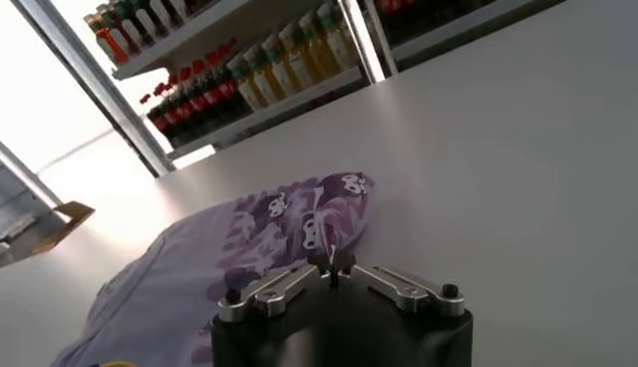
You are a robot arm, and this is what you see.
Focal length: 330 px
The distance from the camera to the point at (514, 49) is 42 cm.
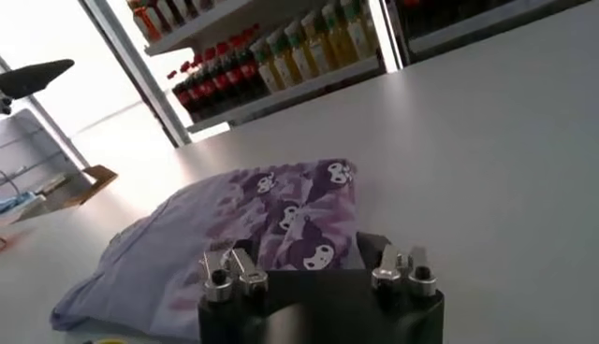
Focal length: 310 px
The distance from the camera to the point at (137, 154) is 258 cm.
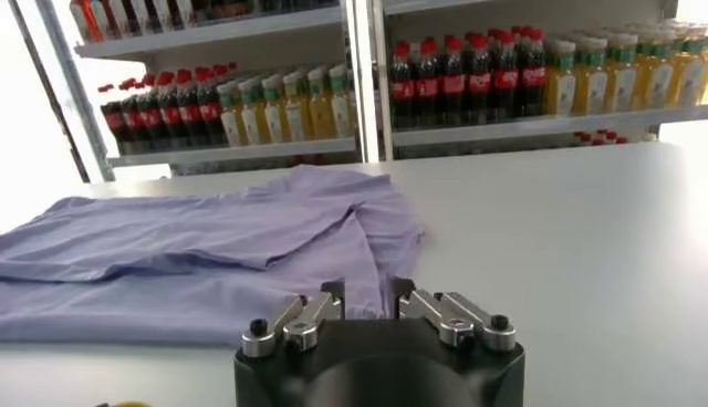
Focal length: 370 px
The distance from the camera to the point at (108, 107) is 121 cm.
